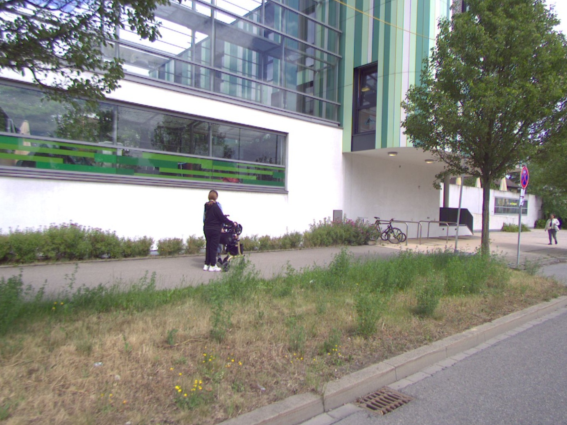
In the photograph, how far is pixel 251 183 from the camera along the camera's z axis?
13755mm

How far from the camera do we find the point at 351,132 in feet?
54.1

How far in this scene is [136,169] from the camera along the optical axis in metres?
11.5

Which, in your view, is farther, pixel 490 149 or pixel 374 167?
pixel 374 167

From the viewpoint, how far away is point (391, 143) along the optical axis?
15.2 metres

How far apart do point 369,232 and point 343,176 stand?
2.78 m

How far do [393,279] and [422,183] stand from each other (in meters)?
15.0

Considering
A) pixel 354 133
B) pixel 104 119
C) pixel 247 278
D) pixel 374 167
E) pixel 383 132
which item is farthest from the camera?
pixel 374 167

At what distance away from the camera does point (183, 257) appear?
9.94 m

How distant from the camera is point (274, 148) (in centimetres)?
1600

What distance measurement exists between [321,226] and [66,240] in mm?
8446

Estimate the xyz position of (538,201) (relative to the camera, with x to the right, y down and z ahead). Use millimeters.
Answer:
(25953, -1126, 42729)

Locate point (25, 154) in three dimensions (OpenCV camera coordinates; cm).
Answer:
(-604, -131, 927)

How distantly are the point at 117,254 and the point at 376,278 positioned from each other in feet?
19.1

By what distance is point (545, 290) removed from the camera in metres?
7.71

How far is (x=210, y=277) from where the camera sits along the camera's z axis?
7.76 meters

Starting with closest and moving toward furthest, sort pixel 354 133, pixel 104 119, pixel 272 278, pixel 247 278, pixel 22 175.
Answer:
pixel 247 278 < pixel 272 278 < pixel 22 175 < pixel 104 119 < pixel 354 133

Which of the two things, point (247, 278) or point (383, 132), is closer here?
point (247, 278)

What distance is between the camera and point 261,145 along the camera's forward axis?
615 inches

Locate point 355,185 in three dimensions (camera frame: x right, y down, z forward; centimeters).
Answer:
(302, -110, 1734)

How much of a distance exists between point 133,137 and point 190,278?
8941mm

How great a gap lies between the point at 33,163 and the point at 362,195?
12.4 meters

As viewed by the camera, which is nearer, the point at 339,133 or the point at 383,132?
the point at 383,132
